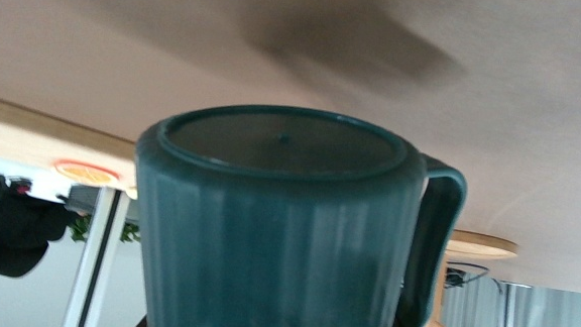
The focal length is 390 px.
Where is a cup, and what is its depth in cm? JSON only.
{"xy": [273, 263], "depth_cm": 8.3}
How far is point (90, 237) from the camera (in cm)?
55.4
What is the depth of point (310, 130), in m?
0.117
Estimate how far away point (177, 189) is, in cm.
8.2
